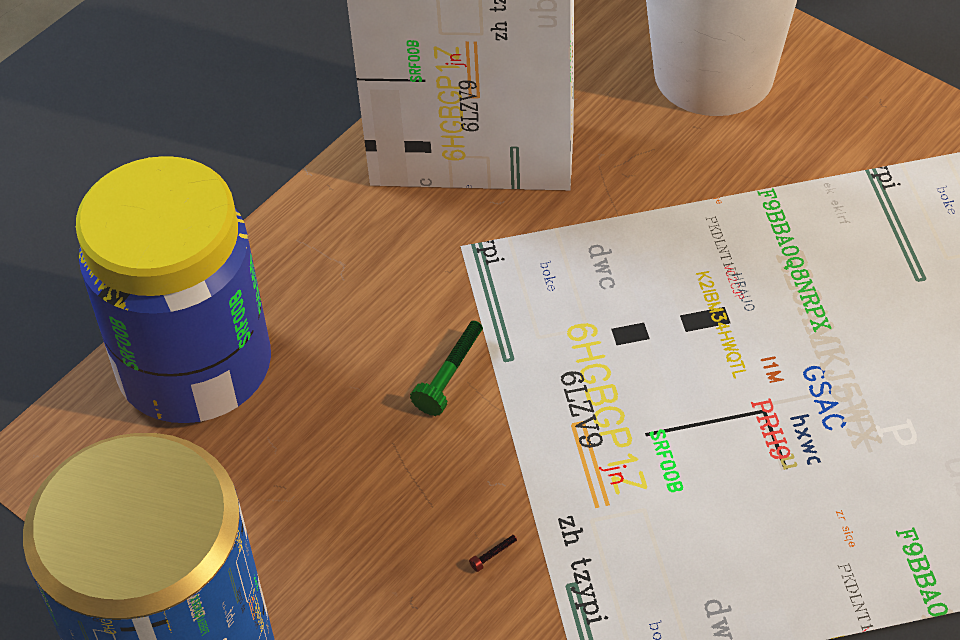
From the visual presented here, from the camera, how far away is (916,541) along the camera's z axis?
27.54 inches

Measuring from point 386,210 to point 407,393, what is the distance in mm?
96

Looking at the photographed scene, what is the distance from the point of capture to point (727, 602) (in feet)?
2.254

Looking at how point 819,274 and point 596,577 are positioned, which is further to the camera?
point 819,274

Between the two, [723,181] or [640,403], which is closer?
[640,403]

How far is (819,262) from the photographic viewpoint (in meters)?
0.782

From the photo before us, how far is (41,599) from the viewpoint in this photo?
700 millimetres

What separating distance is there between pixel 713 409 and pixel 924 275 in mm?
111

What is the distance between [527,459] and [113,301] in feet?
0.550

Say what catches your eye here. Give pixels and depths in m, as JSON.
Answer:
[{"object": "bolt", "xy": [433, 392], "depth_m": 0.732}]

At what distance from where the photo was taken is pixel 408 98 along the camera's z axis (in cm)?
77.2

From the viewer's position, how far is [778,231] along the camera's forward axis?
31.20 inches

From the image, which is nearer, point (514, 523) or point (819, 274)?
point (514, 523)

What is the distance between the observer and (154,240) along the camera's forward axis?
2.220 feet

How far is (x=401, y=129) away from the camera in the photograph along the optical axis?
787mm

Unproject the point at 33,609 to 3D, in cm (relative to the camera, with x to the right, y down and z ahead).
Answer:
(-16.4, 10.6, 69.7)

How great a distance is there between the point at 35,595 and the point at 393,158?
0.235 m

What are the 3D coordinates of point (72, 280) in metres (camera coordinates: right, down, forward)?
(-0.170, -0.016, 0.792)
